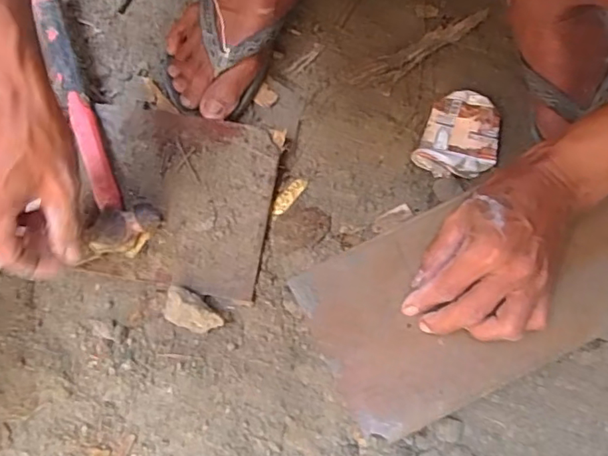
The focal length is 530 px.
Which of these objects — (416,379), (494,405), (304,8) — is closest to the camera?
(416,379)

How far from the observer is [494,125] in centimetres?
52.6

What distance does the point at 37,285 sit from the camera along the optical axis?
51.1 cm

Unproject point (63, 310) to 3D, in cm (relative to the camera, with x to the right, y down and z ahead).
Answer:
(-23.2, 8.0, 50.6)

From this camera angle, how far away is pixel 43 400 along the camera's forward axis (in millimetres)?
482

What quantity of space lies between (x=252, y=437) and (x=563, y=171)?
1.089ft

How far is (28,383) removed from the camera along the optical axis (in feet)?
1.598

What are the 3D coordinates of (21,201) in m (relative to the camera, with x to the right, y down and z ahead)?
(-0.203, -0.019, 0.377)

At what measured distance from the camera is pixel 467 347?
0.430 metres

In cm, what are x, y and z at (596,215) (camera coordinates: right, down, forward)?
(23.8, -1.0, 44.3)

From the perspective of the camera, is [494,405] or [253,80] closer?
[494,405]

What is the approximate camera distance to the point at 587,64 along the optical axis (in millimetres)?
488

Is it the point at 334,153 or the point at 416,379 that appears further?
the point at 334,153

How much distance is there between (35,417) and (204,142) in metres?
0.299

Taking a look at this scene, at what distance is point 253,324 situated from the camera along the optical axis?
497mm

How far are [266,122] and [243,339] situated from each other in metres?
0.224

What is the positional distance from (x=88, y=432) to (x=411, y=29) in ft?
1.689

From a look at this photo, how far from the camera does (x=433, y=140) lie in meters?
0.534

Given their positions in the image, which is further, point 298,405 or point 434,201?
point 434,201

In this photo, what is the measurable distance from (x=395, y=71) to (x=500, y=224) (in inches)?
9.43

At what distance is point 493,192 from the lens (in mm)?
412

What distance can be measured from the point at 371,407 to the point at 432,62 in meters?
0.356

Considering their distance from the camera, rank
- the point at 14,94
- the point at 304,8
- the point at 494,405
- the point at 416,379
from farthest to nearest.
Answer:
the point at 304,8, the point at 494,405, the point at 416,379, the point at 14,94
